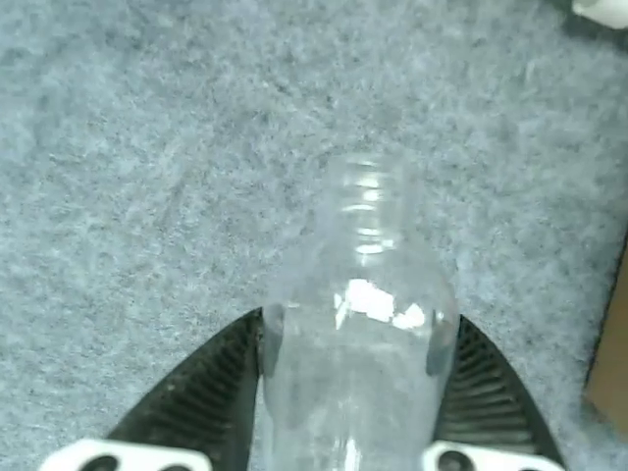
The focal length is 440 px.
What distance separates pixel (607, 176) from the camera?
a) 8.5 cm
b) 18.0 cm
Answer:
b)
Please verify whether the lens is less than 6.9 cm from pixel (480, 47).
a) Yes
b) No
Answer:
b)
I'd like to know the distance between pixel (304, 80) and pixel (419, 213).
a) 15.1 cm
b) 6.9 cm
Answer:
b)
